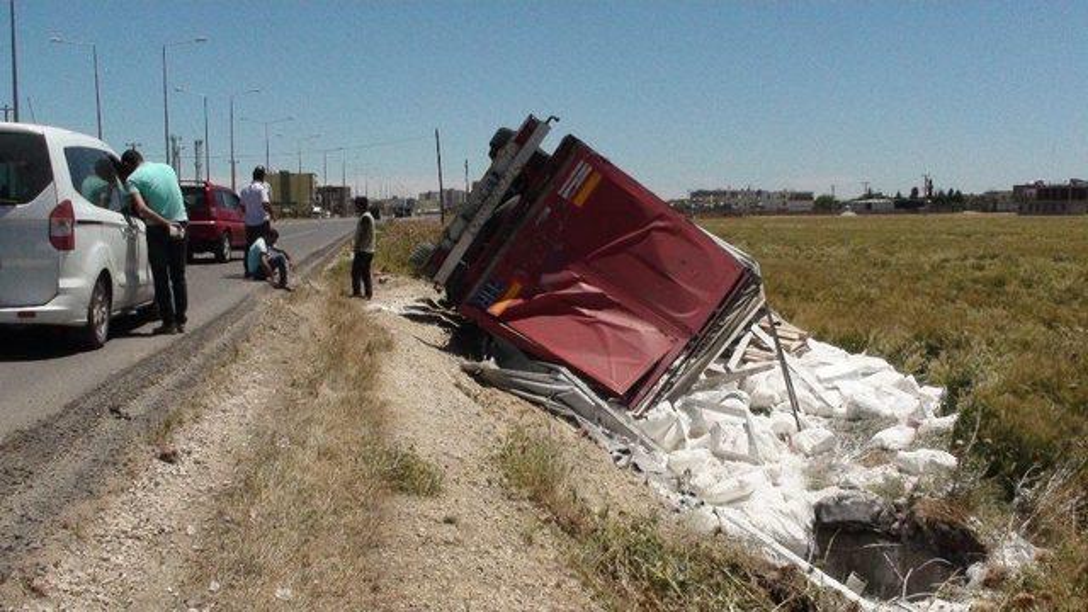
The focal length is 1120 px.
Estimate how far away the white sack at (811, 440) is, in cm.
1076.2
